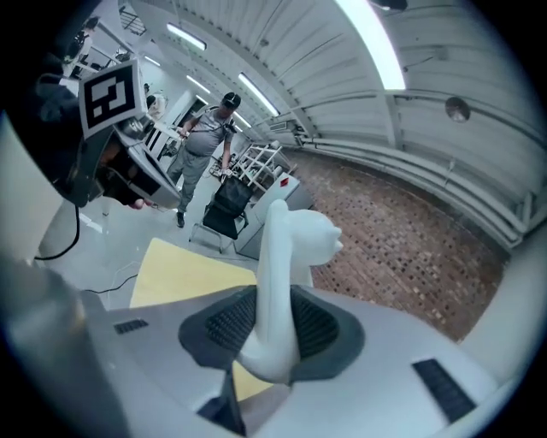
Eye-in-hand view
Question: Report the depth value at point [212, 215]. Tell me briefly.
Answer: 1.49 m or so.

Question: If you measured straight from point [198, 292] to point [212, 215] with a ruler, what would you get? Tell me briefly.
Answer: Best guess: 1.23 m.

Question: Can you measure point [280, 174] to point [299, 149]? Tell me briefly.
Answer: Close to 1.05 m.

